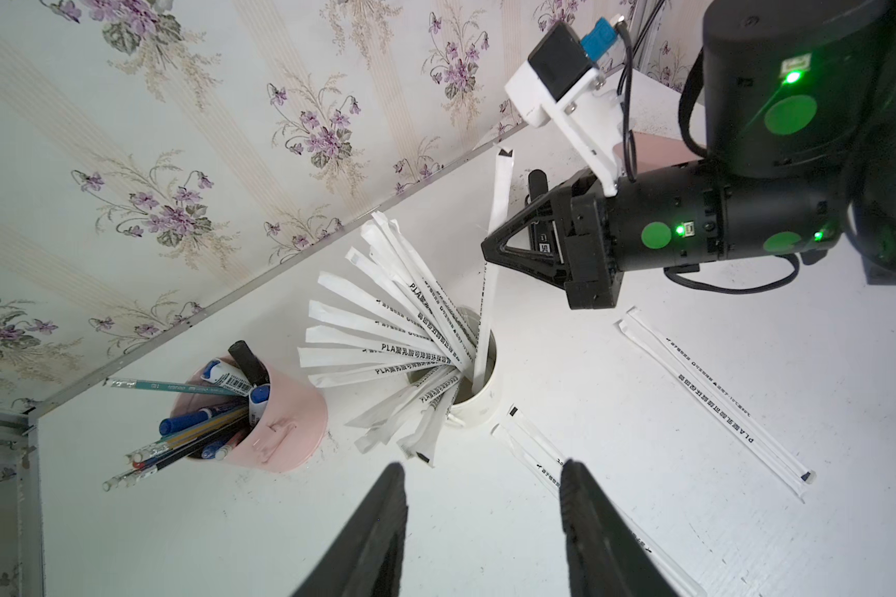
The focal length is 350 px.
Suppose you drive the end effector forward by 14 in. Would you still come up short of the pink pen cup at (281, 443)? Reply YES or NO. NO.
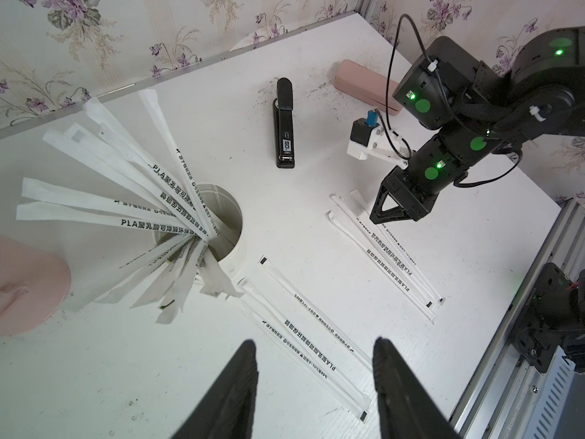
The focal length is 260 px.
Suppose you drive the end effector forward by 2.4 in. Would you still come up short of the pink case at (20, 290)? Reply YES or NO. YES.
